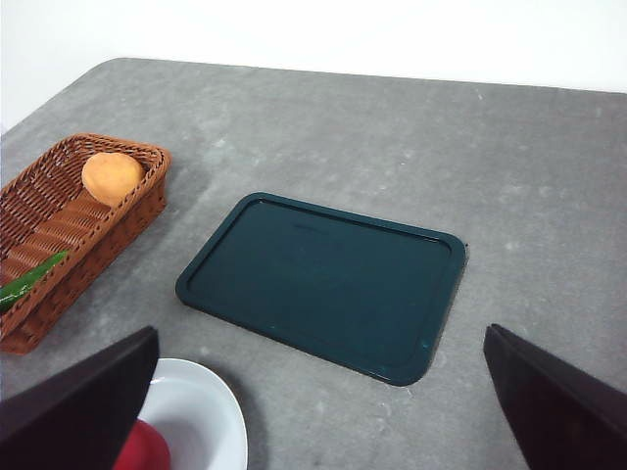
1. Next: depth of the surface at (202, 90) minus depth of the surface at (529, 314).
37 cm
2. Next: depth of the surface at (10, 96) minus depth of the surface at (583, 66).
65 cm
3. Next: depth of the surface at (601, 28) minus depth of the surface at (461, 378).
16 cm
4. the depth at the surface at (29, 148)?
72 cm
5. Measure the surface at (202, 90) to the surface at (461, 378), straight line.
62 cm
